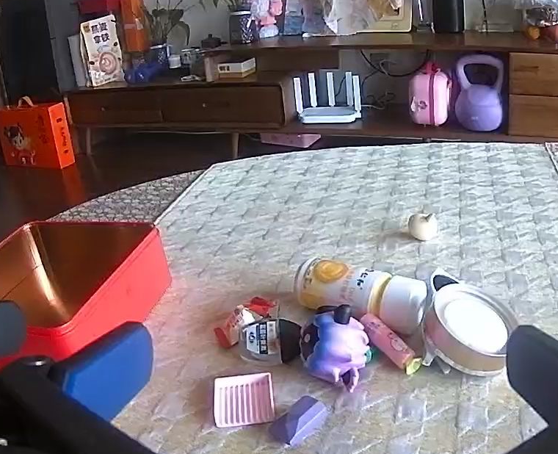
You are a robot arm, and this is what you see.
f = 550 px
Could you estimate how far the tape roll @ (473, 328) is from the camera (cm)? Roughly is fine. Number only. 38
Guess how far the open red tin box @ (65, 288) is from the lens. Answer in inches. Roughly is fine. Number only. 23
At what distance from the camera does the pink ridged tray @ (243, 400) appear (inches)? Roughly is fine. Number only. 15
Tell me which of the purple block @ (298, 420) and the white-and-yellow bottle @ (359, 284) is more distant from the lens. white-and-yellow bottle
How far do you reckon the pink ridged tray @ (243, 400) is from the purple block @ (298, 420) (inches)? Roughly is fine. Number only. 2
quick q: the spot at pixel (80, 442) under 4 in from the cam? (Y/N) Y
